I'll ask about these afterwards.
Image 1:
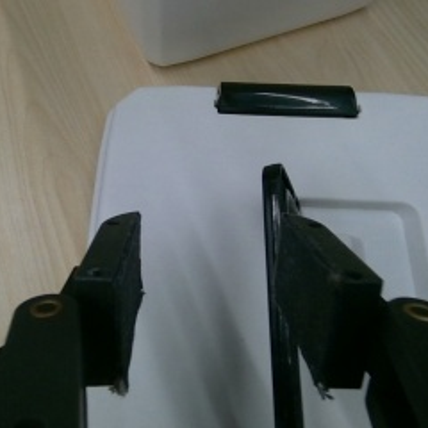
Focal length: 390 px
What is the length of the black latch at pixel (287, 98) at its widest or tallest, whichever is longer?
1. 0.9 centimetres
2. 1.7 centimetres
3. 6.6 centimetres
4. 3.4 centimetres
3. 6.6 centimetres
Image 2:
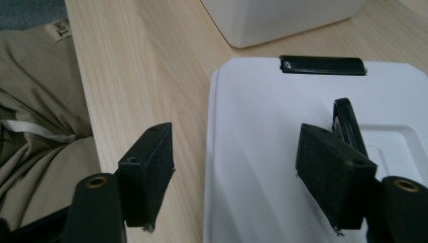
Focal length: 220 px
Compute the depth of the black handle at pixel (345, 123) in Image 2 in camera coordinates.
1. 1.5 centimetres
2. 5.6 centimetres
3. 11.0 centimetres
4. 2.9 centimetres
3. 11.0 centimetres
